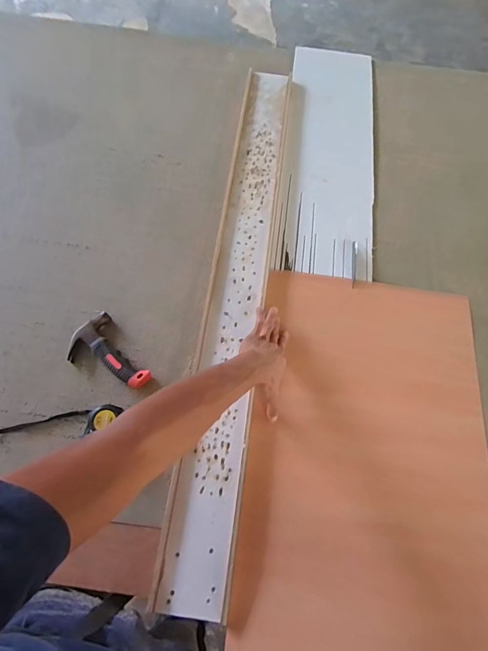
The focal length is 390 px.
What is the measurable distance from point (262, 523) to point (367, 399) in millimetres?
270

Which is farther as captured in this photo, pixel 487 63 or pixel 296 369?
pixel 487 63

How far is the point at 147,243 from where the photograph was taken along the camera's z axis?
2.662 ft

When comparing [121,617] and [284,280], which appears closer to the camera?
[121,617]

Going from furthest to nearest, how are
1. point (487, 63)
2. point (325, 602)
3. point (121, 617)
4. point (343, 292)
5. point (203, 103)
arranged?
point (487, 63)
point (203, 103)
point (343, 292)
point (325, 602)
point (121, 617)

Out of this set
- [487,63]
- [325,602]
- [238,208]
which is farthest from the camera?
[487,63]

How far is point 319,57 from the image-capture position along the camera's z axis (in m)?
1.017

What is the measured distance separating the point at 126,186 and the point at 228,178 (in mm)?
230

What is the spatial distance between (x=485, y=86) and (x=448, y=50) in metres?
1.540

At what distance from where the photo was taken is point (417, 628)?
1.816 ft

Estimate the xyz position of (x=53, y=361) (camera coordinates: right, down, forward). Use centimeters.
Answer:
(-34.0, 6.4, 68.8)

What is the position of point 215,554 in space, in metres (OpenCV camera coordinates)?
(-0.042, 0.337, 0.567)

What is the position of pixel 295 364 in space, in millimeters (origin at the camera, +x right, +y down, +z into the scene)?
(93, 71, 704)

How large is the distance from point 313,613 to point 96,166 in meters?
0.956

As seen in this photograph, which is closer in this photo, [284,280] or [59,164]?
[284,280]

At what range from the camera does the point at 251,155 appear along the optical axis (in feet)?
2.879

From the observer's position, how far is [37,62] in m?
0.952

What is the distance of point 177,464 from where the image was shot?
61.2cm

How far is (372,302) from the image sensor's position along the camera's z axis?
702 mm

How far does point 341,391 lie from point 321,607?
334 mm

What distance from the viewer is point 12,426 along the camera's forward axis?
63.8 cm

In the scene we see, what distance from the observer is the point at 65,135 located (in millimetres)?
893

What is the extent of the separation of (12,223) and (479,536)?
996 mm
